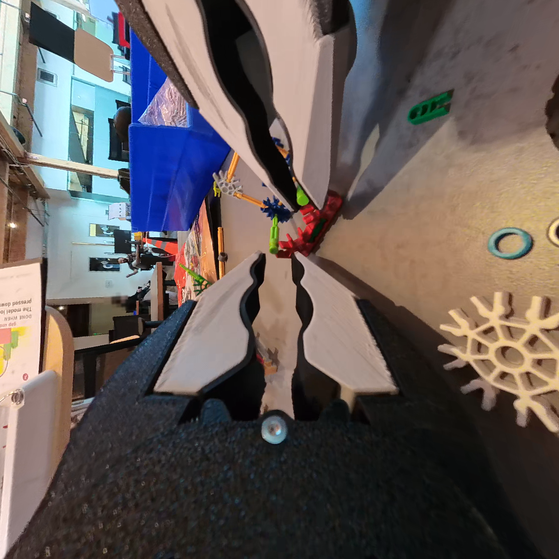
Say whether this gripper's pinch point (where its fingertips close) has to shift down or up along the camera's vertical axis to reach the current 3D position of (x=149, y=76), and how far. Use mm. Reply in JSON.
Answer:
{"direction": "up", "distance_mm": 306}

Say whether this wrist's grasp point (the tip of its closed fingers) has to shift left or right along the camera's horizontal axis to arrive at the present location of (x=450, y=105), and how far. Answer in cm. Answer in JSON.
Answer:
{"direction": "right", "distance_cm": 6.3}

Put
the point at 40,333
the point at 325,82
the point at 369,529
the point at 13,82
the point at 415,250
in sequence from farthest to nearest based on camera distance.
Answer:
1. the point at 13,82
2. the point at 40,333
3. the point at 415,250
4. the point at 325,82
5. the point at 369,529

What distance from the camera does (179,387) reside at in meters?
0.064

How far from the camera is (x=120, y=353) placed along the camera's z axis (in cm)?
112.2

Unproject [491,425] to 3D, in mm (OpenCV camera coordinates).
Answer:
(70, 48, 77)

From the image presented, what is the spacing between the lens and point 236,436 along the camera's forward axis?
0.164ft

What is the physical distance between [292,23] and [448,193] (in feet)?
0.247

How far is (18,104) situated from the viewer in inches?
184.87

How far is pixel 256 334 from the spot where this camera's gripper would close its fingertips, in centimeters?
10.1

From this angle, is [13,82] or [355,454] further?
[13,82]

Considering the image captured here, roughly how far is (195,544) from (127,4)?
6.32 inches

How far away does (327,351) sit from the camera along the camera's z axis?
0.241ft

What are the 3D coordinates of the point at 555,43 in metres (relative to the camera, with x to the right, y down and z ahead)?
(0.077, -0.066, 0.066)

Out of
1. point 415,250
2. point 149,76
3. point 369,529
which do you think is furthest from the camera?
point 149,76

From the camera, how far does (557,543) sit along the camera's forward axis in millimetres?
65

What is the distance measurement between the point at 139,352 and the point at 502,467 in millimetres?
121

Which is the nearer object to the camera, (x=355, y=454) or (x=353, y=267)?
(x=355, y=454)

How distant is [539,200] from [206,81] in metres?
0.121

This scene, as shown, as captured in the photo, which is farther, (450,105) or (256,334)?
(256,334)

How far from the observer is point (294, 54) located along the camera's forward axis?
7.2cm

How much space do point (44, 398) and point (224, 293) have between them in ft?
0.714

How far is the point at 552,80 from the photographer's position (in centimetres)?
6.6

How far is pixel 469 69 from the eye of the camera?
0.270 ft

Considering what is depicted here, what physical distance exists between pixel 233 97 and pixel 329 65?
4.1cm

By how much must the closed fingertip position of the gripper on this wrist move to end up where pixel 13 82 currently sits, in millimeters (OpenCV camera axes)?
(-5019, -3700, 4279)

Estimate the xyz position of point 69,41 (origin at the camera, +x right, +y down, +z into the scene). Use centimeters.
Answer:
(-152.6, -172.7, 170.1)
